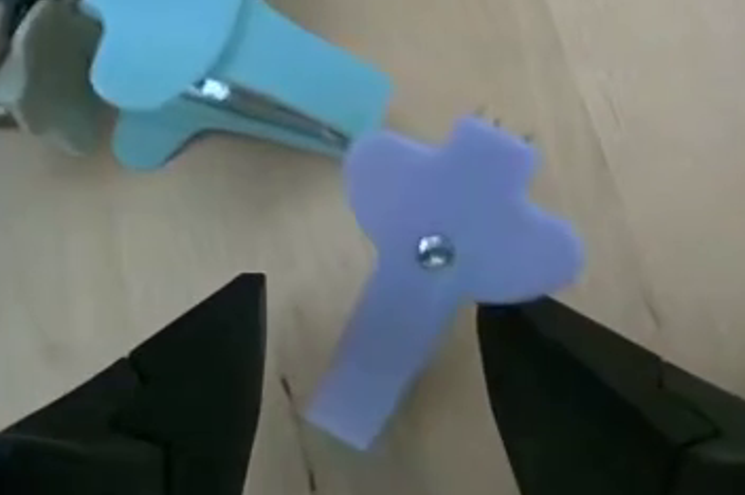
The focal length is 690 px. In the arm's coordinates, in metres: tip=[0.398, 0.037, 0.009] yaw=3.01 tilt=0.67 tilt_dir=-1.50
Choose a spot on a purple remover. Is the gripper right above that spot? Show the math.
Purple remover: at (439, 273)
Where the gripper would land: (370, 304)
Gap right in the picture: about 0.010 m
Gap up in the picture: about 0.001 m
Picture right, in the arm's axes = (cos(yaw), sin(yaw)) = (cos(3.01), sin(3.01)) = (-0.991, 0.131)
Picture up, in the arm's axes = (-sin(yaw), cos(yaw)) = (-0.131, -0.991)
Move = gap right * picture right + gap up * picture up = 0.010 * (-0.991, 0.131) + 0.001 * (-0.131, -0.991) = (-0.010, 0.000) m
New position = tip + move = (0.398, 0.037) + (-0.010, 0.000) = (0.388, 0.037) m
Distance to move = sqrt((-0.010)^2 + 0.000^2) = 0.010 m
Lined up (within 0.02 m)? 0.010 < 0.02, so yes
